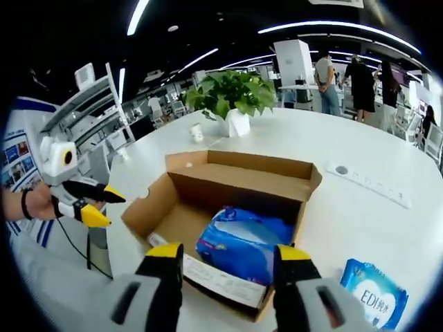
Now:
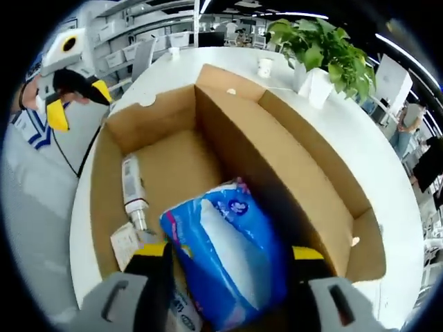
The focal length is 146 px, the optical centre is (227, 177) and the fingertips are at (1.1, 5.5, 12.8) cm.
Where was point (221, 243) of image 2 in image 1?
[236, 231]
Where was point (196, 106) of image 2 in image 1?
[174, 185]
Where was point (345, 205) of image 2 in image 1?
[296, 177]
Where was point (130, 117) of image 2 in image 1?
[139, 208]
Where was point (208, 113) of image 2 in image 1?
[185, 184]
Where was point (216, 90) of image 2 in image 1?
[180, 169]
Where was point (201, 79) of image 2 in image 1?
[169, 167]
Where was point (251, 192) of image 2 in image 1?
[234, 207]
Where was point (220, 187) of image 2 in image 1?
[216, 213]
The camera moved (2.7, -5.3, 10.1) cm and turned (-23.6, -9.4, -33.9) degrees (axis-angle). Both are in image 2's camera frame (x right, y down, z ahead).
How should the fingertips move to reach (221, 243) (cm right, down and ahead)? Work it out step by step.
Match in image 1: (236, 231)
Lens distortion: small
Corrected for the turn = (236, 231) rotated by (23.6, 9.4, 33.9) degrees = (245, 175)
Parallax in y = 175 − 243 = -68 px
Pixels from centre = 175 − 177 = -2 px
Depth = (focal length × move down − pixels from centre × move ahead) / parallax = (146 × (-5.3) − (-2) × 10.1) / (-68) = (-773.8 − (-20.2)) / (-68) = -753.6 / (-68) = 11.1 cm
Right of the camera ≈ -0.5 cm
Down from the camera ≈ 5.4 cm
Offset = (right, down, depth) − fingertips = (-0.5, 5.4, 11.1) − (1.1, 5.5, 12.8) = (-1.6, -0.1, -1.7) cm
Between the fingers? yes
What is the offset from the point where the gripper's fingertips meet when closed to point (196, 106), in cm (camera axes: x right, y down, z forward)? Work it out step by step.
Match in image 1: (174, 185)
Lens distortion: small
Corrected for the turn = (174, 185) rotated by (23.6, 9.4, 33.9) degrees = (218, 100)
Parallax in x = 218 − 196 = 22 px
Pixels from centre = 218 − 227 = -9 px
Depth = (focal length × move right − pixels from centre × move ahead) / parallax = (146 × 2.7 − (-9) × 10.1) / 22 = (394.2 − (-90.9)) / 22 = 485.1 / 22 = 22.1 cm
Right of the camera ≈ -5.3 cm
Down from the camera ≈ -12.0 cm
Offset = (right, down, depth) − fingertips = (-5.3, -12.0, 22.1) − (1.1, 5.5, 12.8) = (-6.4, -17.5, 9.3) cm
Between the fingers? no
